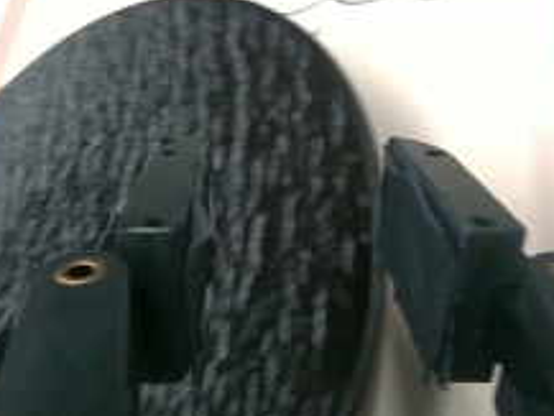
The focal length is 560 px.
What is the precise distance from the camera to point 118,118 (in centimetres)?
19.3

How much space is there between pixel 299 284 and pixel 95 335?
0.247 feet

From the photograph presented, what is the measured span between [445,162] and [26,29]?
10.57 inches

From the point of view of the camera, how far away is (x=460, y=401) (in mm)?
117

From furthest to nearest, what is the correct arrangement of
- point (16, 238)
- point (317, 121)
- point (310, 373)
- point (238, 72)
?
point (16, 238), point (238, 72), point (317, 121), point (310, 373)

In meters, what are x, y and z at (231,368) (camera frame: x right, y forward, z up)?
(-0.011, 0.134, -0.039)

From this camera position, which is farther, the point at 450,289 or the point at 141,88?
the point at 141,88

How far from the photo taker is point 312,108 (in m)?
0.150

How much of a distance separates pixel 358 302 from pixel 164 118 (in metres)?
0.095

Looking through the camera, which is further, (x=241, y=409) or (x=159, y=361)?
(x=241, y=409)

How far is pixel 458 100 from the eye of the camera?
0.149 meters

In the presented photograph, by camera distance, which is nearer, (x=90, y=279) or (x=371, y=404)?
(x=90, y=279)

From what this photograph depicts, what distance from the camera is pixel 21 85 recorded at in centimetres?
22.3

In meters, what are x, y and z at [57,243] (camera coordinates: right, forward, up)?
(-0.075, 0.187, -0.012)

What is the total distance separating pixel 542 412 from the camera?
0.071 meters

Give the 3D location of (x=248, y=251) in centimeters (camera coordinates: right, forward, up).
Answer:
(-0.7, 14.5, -1.1)

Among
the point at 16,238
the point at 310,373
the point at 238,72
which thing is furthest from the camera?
the point at 16,238

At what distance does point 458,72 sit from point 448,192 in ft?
0.252

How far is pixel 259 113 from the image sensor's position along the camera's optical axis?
160mm

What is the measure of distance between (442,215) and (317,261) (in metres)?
0.052

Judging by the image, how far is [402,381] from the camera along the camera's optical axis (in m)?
0.124

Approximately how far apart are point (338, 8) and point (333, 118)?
0.196 ft

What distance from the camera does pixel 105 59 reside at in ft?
0.669
